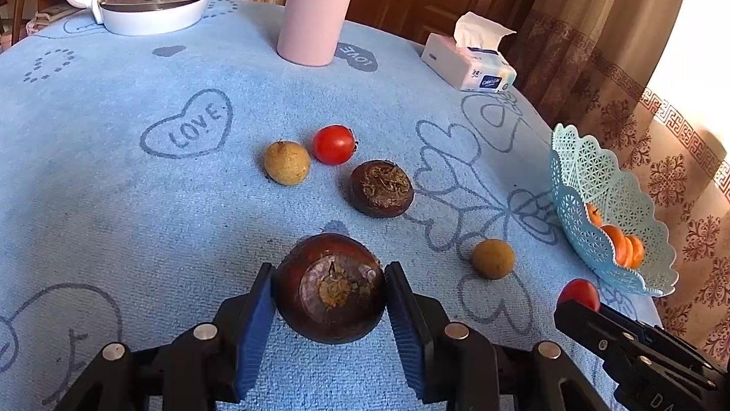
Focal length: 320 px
Which way, right or left in the camera's view, would the tissue pack move if kicked on the side turned away from the red tomato at (335, 145)?

Left.

If the photo were rotated 180 degrees, would the tissue pack be to the right or left of the red tomato at (335, 145)?

Left.

If the arm drove the camera straight at either of the tissue pack or the red tomato at (335, 145) at the same speed, which would leave more time to stop before impact?

The tissue pack.

Would the red tomato at (335, 145) need a longer hook than the tissue pack to pull it in to the camera?

No.

If the left arm grips the red tomato at (335, 145) across its width and the right arm grips the tissue pack the same way, which arm's gripper is open narrower, left arm or right arm?

Left arm.

Sweeping your gaze up the frame from its lower edge, which would you notice first, the tissue pack or the red tomato at (335, 145)?

The red tomato.

